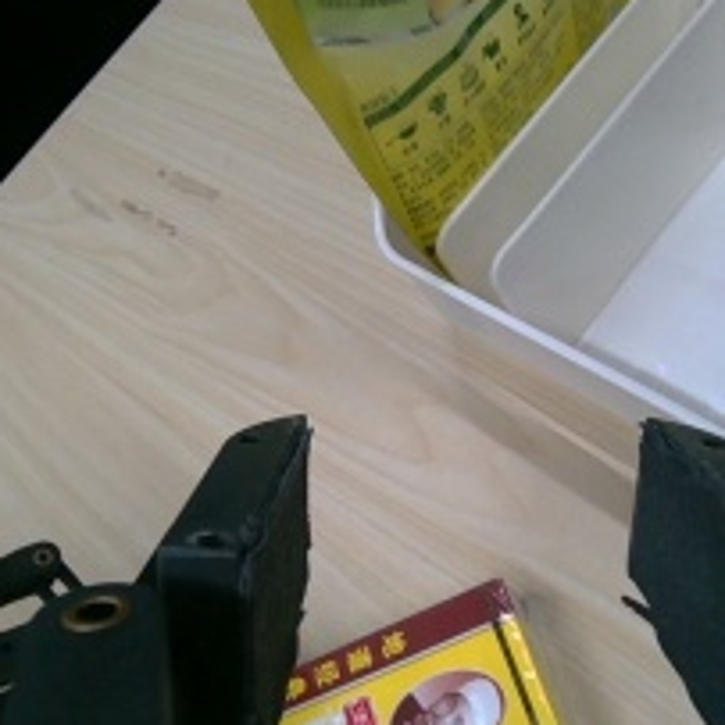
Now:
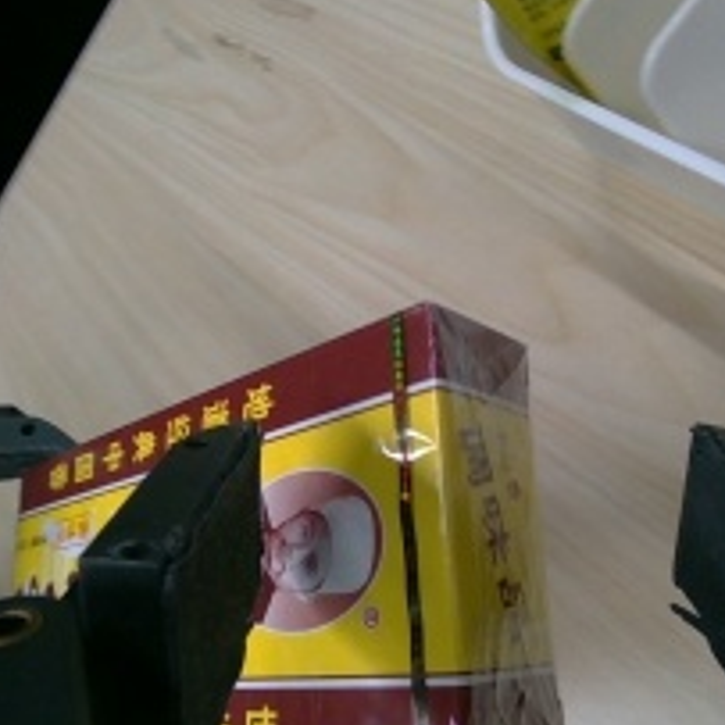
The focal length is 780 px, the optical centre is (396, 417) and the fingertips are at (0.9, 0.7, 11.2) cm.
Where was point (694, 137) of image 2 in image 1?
[526, 315]
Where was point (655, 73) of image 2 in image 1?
[501, 269]
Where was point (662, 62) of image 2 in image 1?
[506, 262]
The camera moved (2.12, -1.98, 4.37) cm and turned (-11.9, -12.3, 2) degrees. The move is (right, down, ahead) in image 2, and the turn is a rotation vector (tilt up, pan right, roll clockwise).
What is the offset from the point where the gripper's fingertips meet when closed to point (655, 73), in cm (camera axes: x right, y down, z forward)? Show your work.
In image 1: (501, 269)
Lens distortion: small
Without the rotation = (501, 269) rotated by (11.9, 12.3, -2) degrees = (684, 70)
Parallax in x = 684 - 655 = 29 px
Pixels from centre = 684 - 396 = 288 px
Depth = (focal length * move right - pixels from centre * move ahead) / parallax = (780 * 2.12 - 288 * 4.37) / 29 = (1653.6 - 1258.56) / 29 = 395.04 / 29 = 13.6 cm
Right of the camera = (x - centre x) * depth / focal length = (655 - 396) * 13.6 / 780 = 4.5 cm
Down from the camera = (y - centre y) * depth / focal length = (73 - 417) * 13.6 / 780 = -6.0 cm
Offset = (right, down, depth) - fingertips = (4.5, -6.0, 13.6) - (0.9, 0.7, 11.2) = (3.6, -6.7, 2.4) cm
Is that point where the fingertips would close? no
